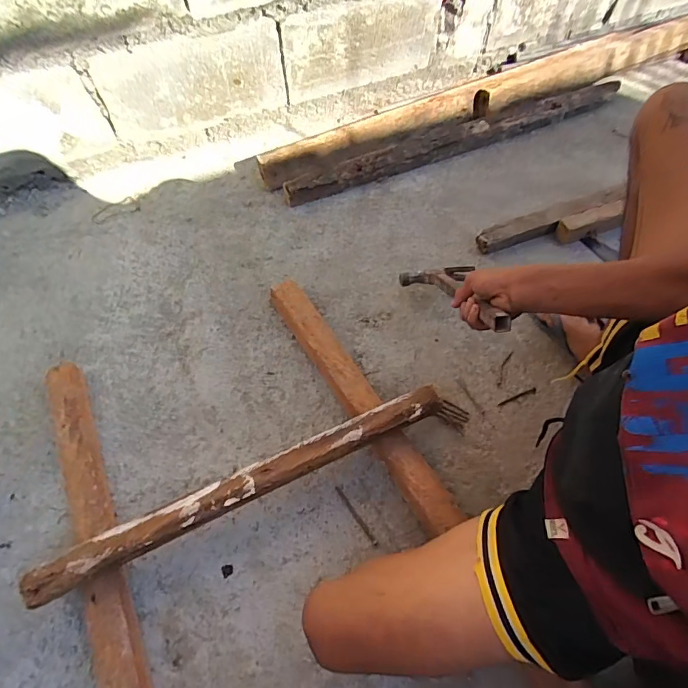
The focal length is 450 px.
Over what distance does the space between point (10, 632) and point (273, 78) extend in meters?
1.125

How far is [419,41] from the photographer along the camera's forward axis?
3.469 feet

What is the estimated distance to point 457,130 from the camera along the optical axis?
1.005m

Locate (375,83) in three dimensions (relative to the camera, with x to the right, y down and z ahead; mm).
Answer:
(79, -648, 1112)

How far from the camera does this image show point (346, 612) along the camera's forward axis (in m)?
0.520

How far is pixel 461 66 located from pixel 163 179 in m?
0.817

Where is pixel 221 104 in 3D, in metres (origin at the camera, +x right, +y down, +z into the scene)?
(-0.283, -0.553, 1.032)

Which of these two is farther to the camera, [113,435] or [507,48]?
[507,48]

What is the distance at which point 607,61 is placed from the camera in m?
1.099

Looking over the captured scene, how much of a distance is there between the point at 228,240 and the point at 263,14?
1.520 feet

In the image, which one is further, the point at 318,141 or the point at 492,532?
the point at 318,141

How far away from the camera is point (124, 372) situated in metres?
0.810

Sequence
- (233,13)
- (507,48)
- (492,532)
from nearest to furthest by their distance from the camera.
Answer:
(492,532)
(233,13)
(507,48)

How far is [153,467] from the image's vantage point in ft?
2.370

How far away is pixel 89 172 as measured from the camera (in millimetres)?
1047

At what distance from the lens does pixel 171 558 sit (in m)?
0.661

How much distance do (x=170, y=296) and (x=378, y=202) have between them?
484mm

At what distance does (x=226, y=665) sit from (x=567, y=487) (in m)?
0.506

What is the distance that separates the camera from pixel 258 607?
63.4cm

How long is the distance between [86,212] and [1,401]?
0.455 meters

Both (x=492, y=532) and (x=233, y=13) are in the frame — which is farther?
(x=233, y=13)

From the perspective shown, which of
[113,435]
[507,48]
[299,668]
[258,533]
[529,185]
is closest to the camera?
[299,668]

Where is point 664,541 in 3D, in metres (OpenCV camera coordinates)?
(0.233, 0.144, 0.325)
